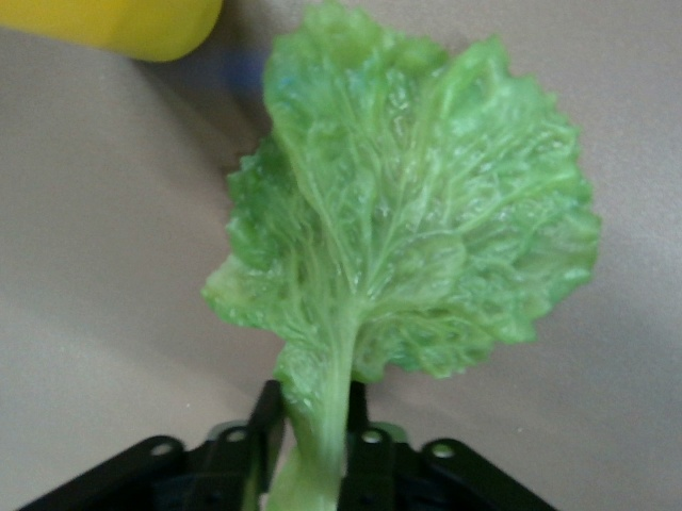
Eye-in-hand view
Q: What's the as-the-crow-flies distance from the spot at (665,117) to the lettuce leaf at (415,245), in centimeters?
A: Approx. 8.1 centimeters
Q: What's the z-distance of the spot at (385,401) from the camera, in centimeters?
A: Approx. 16.1 centimeters
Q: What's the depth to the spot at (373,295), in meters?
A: Approx. 0.115 meters
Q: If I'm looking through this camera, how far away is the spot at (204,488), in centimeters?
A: Approx. 8.8 centimeters
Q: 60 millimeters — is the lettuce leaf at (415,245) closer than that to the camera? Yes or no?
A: No
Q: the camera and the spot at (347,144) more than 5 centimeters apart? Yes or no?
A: Yes
